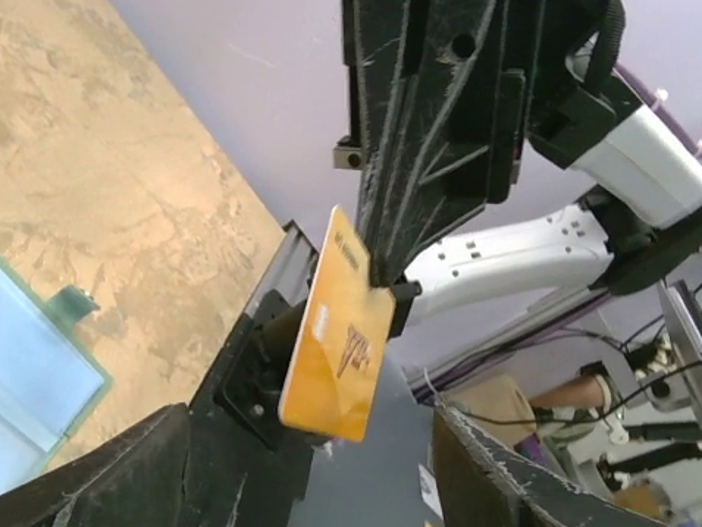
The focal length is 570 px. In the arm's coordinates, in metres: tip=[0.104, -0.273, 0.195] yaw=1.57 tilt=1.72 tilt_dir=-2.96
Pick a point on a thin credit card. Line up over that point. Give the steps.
Thin credit card: at (328, 389)
Where the gripper would land: (308, 419)
Error right in the image: about 0.003 m
Error up in the image: about 0.013 m
Image right, in the arm's axes = (cos(yaw), sin(yaw)) = (cos(1.57), sin(1.57)) = (0.001, 1.000)
Image up, in the arm's axes = (-sin(yaw), cos(yaw)) = (-1.000, 0.001)
Move = error right * image right + error up * image up = 0.003 * (0.001, 1.000) + 0.013 * (-1.000, 0.001) = (-0.013, 0.003) m
Goal = tip + move = (0.104, -0.273) + (-0.013, 0.003) = (0.091, -0.270) m
Length of the move = sqrt((-0.013)^2 + 0.003^2) = 0.013 m
Lined up before moving (within 0.02 m)? 0.013 < 0.02, so yes
